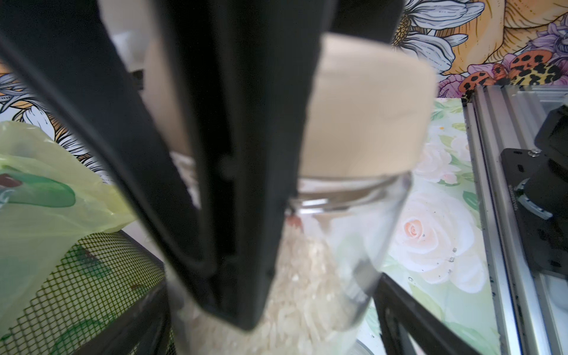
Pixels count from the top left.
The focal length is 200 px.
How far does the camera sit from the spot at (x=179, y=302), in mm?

Depth: 67mm.

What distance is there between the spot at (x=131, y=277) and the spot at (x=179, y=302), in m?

The distance is about 0.186m.

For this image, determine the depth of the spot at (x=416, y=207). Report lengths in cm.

That's 31.7cm.

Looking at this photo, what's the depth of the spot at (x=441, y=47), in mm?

Roughly 452mm.

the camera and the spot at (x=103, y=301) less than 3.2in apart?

no

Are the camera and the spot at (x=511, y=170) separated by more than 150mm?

yes

